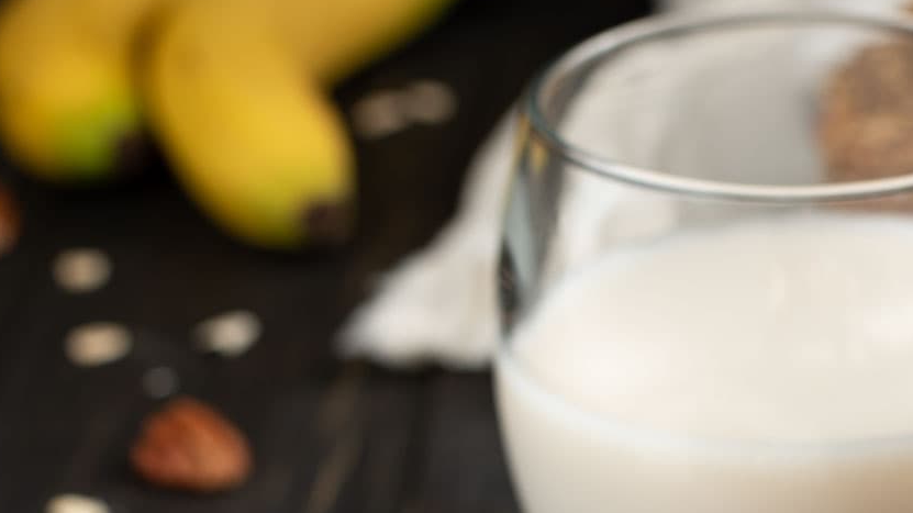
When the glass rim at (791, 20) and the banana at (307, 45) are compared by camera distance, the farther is the banana.
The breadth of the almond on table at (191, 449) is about 16 millimetres.
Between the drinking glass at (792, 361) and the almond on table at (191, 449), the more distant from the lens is the almond on table.
